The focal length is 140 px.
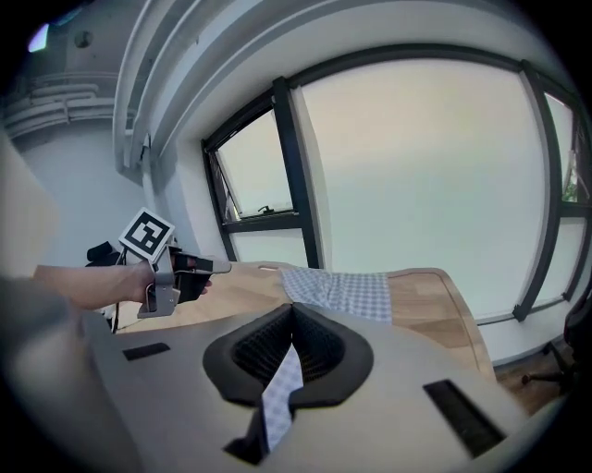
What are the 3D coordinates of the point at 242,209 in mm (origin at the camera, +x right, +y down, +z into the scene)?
(-488, -249, 1326)

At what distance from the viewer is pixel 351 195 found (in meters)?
0.727

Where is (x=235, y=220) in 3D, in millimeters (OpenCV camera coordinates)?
(-535, -133, 1258)

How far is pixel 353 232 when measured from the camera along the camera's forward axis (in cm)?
78.4

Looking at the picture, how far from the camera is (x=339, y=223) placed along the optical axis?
80.9cm

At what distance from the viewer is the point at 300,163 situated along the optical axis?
705mm

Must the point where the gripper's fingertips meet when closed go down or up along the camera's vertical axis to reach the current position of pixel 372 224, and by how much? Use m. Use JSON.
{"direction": "up", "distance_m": 0.106}

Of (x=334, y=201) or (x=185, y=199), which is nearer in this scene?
(x=334, y=201)

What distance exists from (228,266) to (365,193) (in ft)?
2.399

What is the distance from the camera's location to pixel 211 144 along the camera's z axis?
1.045 m

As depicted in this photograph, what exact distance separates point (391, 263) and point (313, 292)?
60.4cm

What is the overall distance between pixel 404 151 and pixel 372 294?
2.276ft

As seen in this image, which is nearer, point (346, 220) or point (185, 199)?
point (346, 220)

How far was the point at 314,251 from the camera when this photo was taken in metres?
0.826

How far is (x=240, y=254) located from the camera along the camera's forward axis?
137.7 cm

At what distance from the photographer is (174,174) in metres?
1.007

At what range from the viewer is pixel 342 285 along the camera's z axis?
406 mm

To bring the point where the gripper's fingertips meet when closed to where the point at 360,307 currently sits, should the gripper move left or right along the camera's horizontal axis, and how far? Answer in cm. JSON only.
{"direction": "right", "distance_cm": 17.7}

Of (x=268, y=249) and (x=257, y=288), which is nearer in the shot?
(x=257, y=288)

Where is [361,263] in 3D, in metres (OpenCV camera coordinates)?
(0.428, 0.183, 0.813)

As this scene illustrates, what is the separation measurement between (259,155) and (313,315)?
3.748ft

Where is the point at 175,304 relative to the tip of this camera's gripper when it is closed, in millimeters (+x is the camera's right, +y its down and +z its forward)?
(-177, 57, 62)

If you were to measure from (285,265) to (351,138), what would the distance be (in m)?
0.744

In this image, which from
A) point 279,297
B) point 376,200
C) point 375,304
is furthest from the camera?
point 376,200

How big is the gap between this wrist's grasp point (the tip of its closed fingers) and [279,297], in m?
0.348

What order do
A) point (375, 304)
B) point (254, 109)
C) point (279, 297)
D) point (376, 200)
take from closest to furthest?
point (375, 304), point (279, 297), point (376, 200), point (254, 109)

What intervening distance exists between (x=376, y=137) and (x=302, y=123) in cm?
42.4
